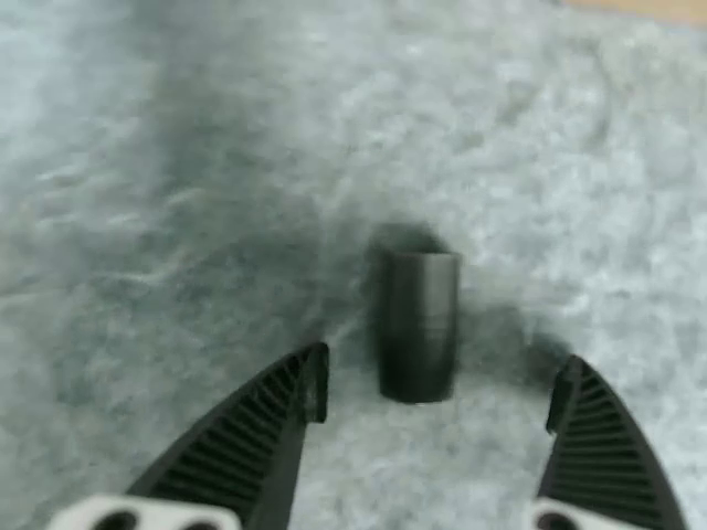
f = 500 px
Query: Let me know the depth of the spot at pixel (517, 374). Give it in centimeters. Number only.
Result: 11.9
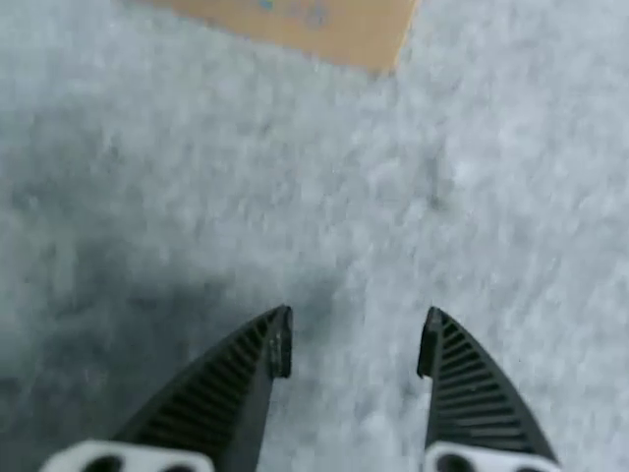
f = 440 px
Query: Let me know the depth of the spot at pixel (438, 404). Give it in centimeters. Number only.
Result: 9.1
